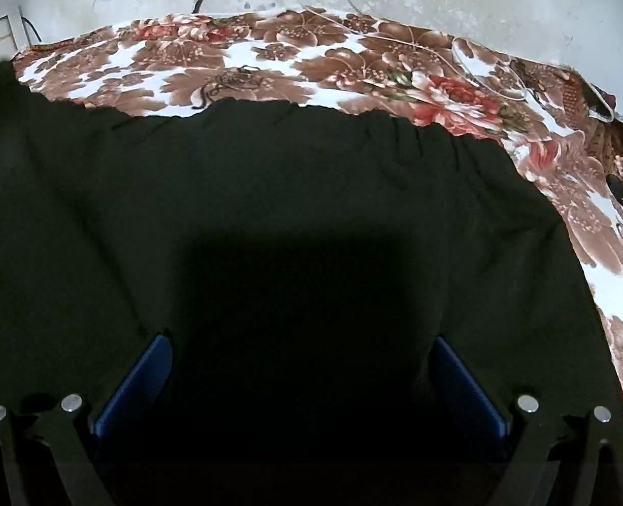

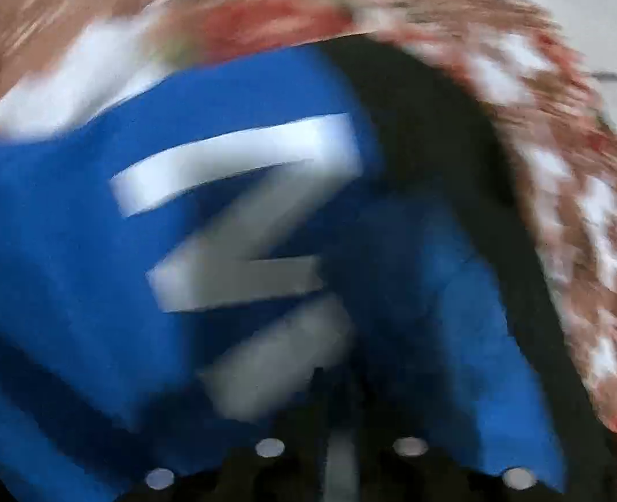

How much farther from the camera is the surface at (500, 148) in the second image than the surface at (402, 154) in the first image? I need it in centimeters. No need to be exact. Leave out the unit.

4

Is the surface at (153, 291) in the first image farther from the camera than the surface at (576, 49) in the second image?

no

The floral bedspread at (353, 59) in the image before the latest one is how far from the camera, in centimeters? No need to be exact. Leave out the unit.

47

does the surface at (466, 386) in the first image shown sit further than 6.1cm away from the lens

yes

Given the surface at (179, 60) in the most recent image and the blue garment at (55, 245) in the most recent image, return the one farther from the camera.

surface at (179, 60) in the most recent image

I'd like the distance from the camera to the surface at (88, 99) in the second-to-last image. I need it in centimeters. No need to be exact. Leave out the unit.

32

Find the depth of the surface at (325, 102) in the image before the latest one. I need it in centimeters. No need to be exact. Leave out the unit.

35

